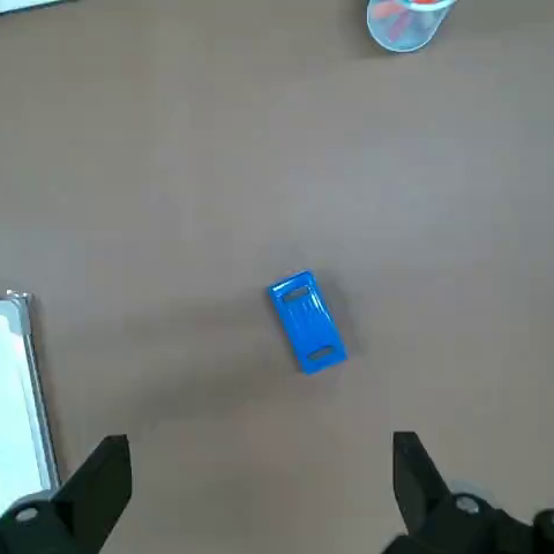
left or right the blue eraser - right
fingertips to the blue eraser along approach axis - 334 mm
